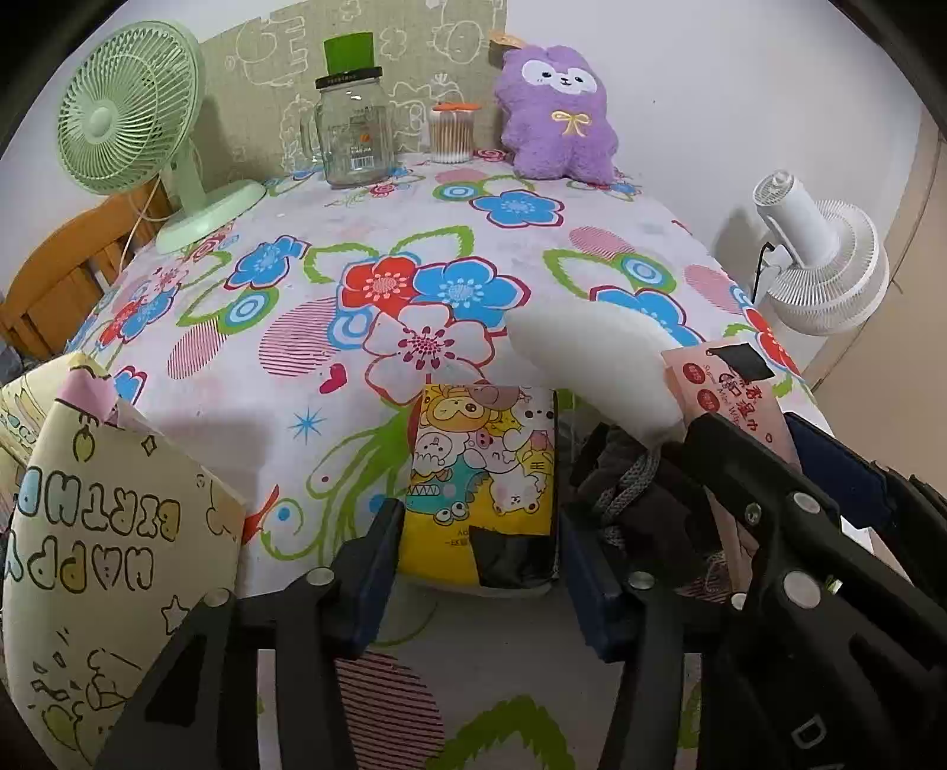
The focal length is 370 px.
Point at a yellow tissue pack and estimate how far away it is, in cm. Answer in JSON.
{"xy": [483, 478], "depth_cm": 11.5}
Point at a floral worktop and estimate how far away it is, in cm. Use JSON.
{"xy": [377, 249], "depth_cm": 24.3}
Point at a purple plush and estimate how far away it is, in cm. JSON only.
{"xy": [556, 111], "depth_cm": 28.8}
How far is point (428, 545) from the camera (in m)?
0.10
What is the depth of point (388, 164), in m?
0.34
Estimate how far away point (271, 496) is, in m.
0.14
